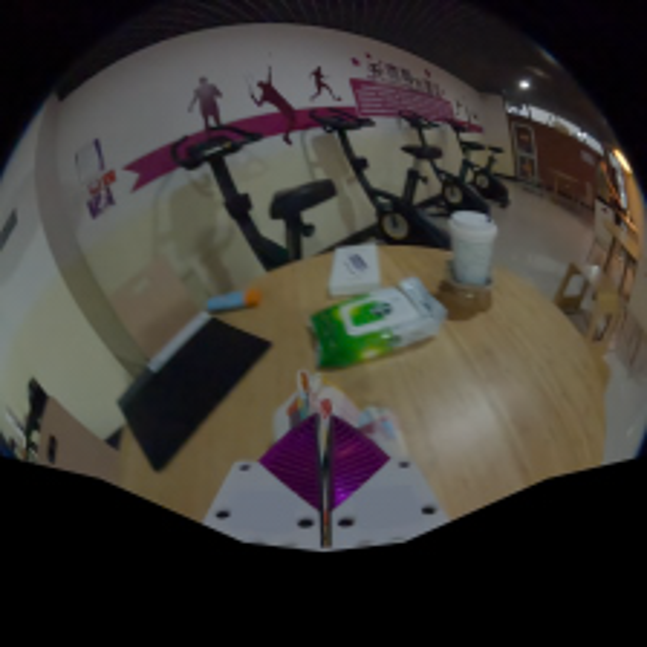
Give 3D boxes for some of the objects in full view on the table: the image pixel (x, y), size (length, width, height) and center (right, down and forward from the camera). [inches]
1. green wet wipes package: [379, 322]; [8.2, 4.3, 1.8]; [3.4, 0.1, 16.1] in

